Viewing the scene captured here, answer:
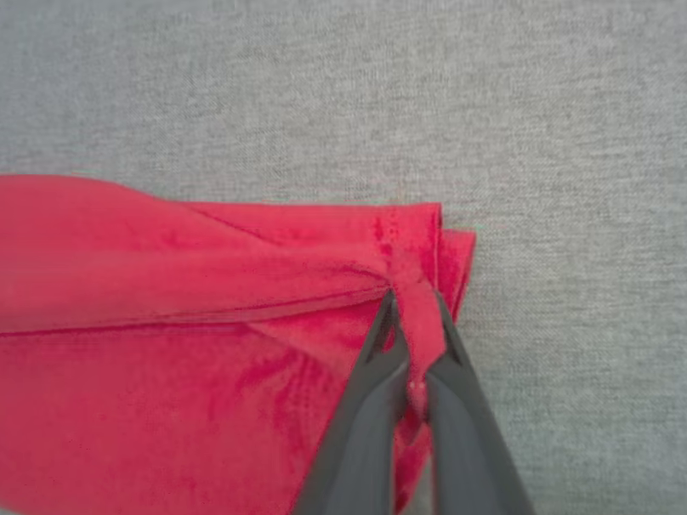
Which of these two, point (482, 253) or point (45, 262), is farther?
point (45, 262)

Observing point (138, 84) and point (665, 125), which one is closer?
point (665, 125)

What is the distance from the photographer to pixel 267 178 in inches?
5.83

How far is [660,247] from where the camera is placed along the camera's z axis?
0.349 feet

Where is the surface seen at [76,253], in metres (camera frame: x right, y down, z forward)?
(-0.093, -0.001, 0.159)

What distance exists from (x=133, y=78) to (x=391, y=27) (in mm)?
104

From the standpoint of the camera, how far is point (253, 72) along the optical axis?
156 millimetres

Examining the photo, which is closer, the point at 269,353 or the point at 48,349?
the point at 269,353

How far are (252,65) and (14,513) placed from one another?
20.1cm

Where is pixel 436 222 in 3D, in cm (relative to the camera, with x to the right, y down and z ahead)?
(2.7, -1.0, 12.0)

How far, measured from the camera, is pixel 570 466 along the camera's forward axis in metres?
0.110

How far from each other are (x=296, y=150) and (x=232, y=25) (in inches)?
2.32

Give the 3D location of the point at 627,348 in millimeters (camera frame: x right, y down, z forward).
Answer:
(79, 26, 107)

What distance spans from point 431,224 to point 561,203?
3.9 centimetres

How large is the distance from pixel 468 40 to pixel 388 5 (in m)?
0.032

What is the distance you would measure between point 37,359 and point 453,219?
0.163m

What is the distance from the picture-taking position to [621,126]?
0.113 metres

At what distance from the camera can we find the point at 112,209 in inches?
6.16

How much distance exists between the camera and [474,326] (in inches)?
4.78

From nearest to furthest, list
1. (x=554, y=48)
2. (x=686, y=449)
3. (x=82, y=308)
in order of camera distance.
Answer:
(x=686, y=449), (x=554, y=48), (x=82, y=308)

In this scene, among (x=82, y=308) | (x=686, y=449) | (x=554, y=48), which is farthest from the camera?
(x=82, y=308)

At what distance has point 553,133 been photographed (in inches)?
4.70

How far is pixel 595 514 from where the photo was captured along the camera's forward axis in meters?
0.108
